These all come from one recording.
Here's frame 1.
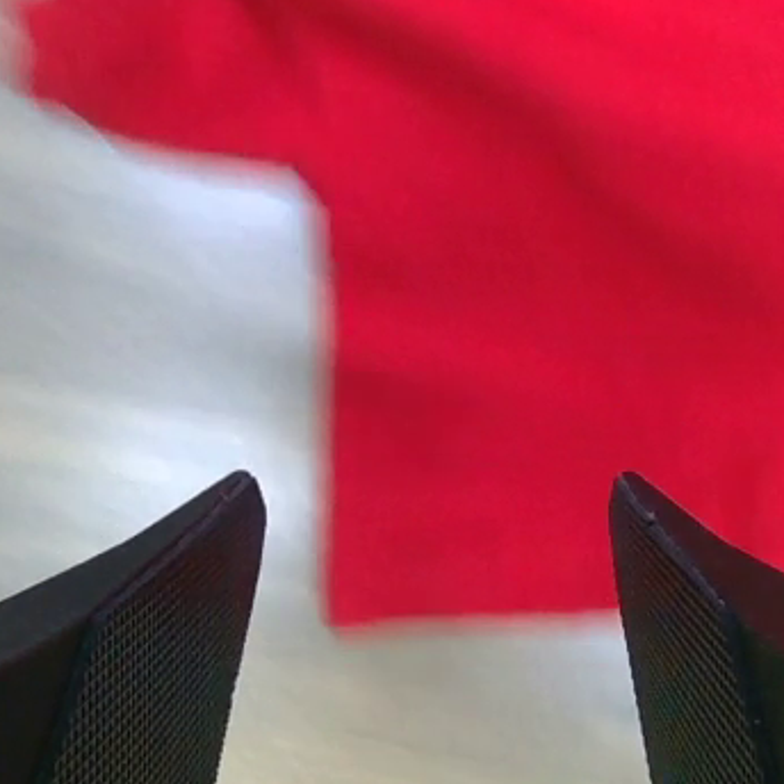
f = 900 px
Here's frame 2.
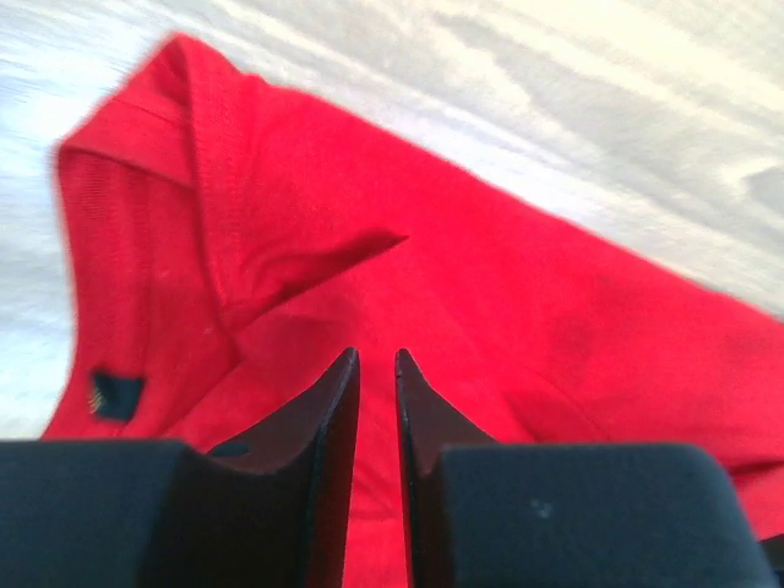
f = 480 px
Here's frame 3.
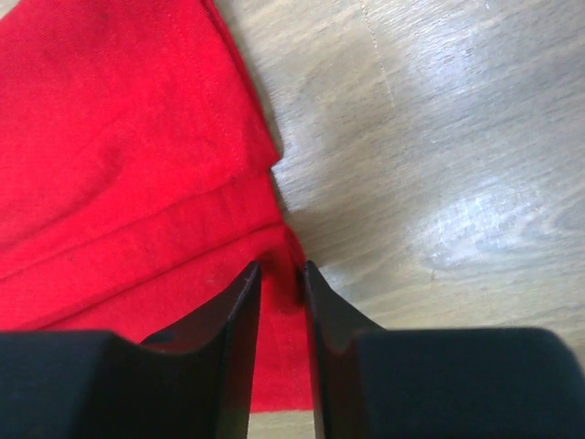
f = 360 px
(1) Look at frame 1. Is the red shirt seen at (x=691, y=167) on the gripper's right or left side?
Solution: Right
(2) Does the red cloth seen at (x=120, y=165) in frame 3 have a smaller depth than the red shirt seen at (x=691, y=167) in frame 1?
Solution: Yes
